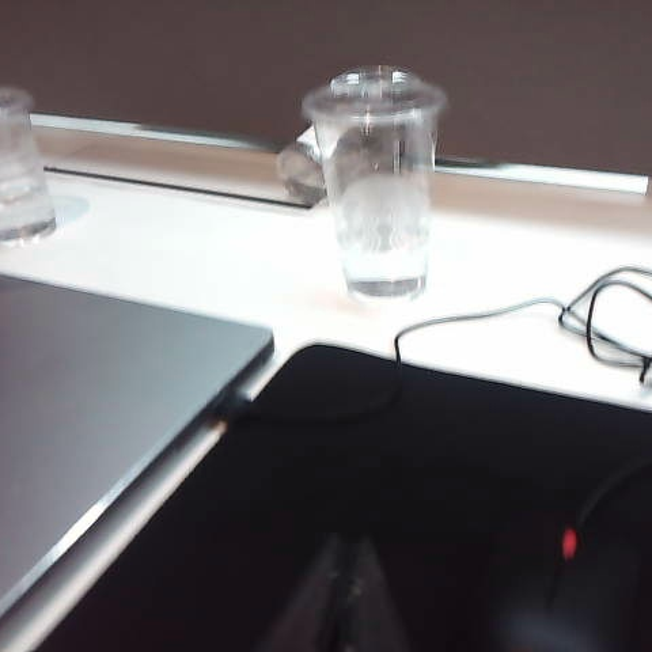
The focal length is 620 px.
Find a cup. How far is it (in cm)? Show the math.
Position in the image: (11, 209)
Edge pixels: (11, 88), (11, 243)
Span in the image = 243 - 88 = 155 px
Physical span: about 13.6 cm
Distance from the camera = focal length * physical span / span in the image = 620 * 13.6 / 155 = 54.4 cm
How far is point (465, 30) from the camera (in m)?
0.591
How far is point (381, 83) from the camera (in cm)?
41.9
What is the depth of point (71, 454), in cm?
31.5
